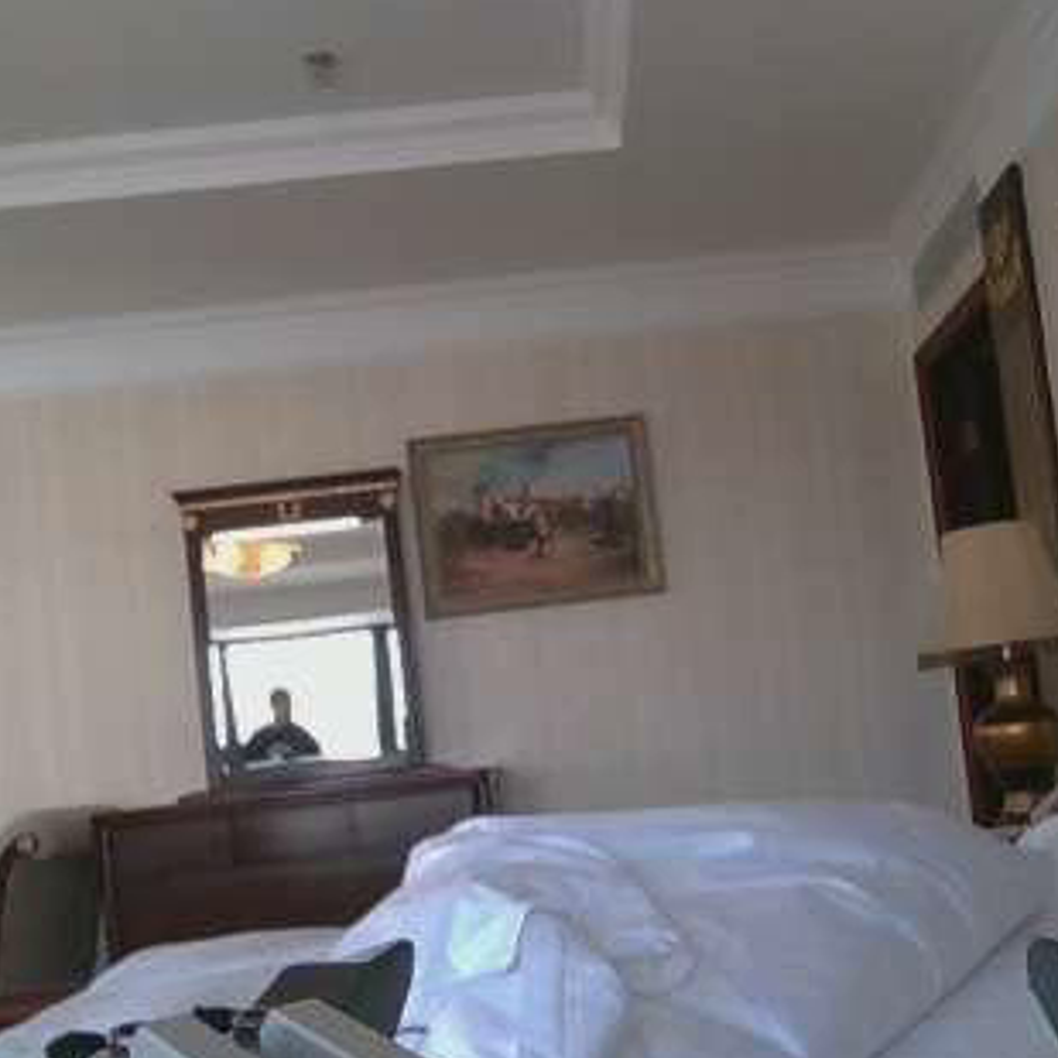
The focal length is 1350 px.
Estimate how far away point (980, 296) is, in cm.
390.1
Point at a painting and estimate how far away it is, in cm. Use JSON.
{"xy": [532, 518], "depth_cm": 457.5}
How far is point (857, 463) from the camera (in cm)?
465.4
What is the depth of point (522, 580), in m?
4.561
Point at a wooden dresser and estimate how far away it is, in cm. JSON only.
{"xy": [244, 861], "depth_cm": 399.3}
